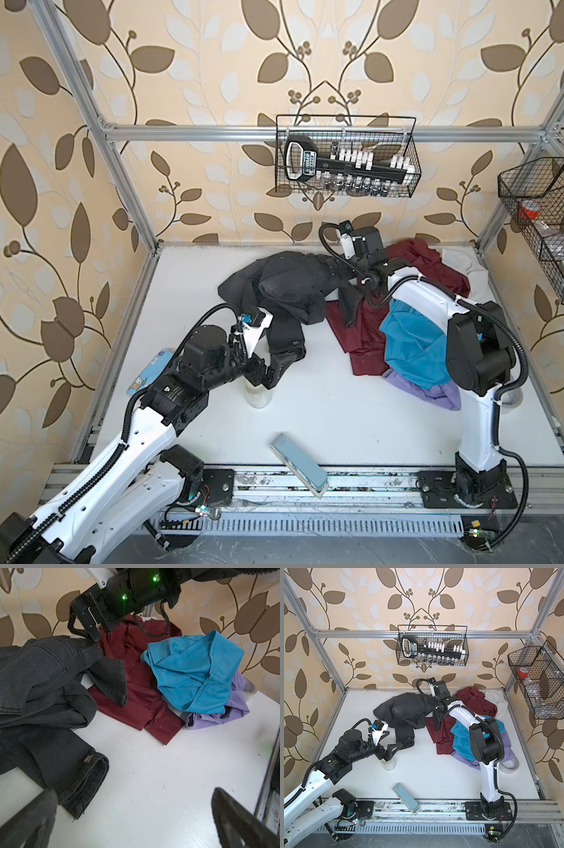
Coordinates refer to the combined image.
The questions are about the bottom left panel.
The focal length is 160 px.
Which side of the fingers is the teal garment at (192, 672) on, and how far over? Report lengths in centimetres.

right: 14.8 centimetres

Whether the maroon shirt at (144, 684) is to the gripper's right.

yes

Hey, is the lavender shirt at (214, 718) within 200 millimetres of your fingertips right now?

no

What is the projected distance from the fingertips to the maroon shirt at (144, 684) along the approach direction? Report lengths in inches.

14.7 inches

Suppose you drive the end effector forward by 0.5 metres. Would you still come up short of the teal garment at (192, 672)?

no

